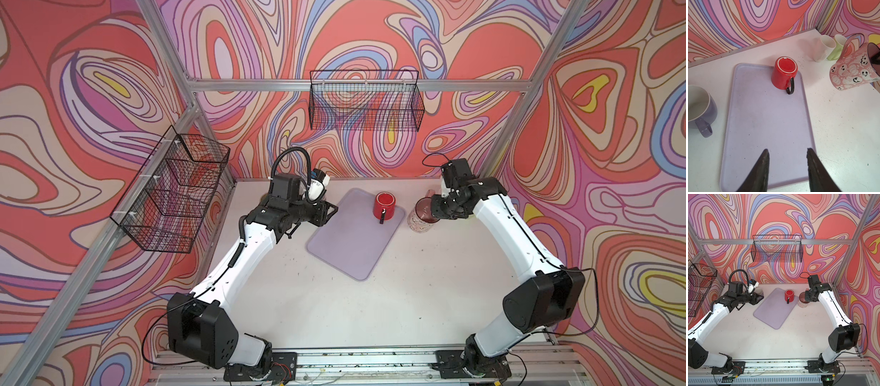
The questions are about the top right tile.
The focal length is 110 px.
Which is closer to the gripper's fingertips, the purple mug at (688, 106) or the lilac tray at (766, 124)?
The lilac tray
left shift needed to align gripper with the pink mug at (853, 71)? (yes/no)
No
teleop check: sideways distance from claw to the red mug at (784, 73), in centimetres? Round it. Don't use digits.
One centimetre to the left
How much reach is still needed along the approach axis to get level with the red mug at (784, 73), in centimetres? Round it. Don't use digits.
Twenty-nine centimetres
